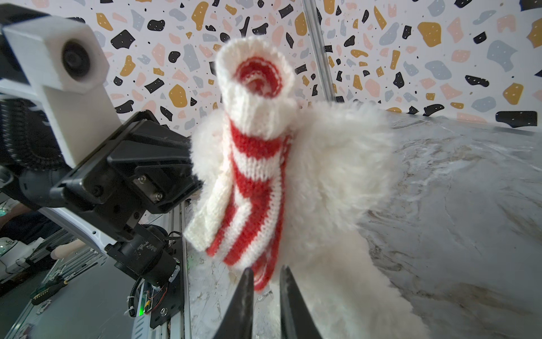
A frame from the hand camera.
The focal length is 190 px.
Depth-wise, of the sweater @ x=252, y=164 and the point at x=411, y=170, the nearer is the sweater @ x=252, y=164.
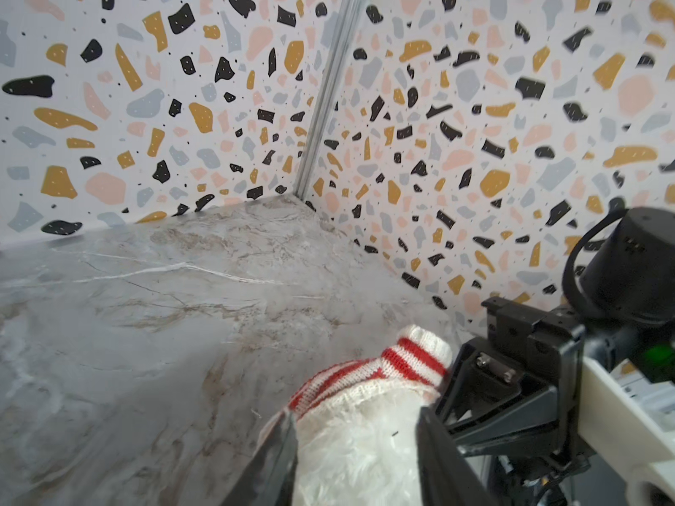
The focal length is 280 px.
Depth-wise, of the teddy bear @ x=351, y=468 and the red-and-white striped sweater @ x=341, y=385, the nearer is the teddy bear.
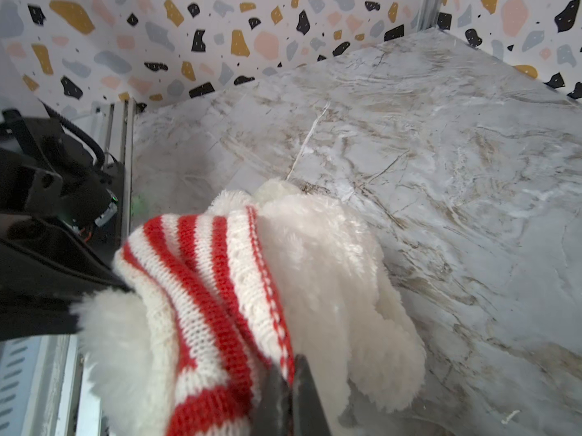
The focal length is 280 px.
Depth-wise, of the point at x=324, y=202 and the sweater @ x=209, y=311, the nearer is the sweater @ x=209, y=311.
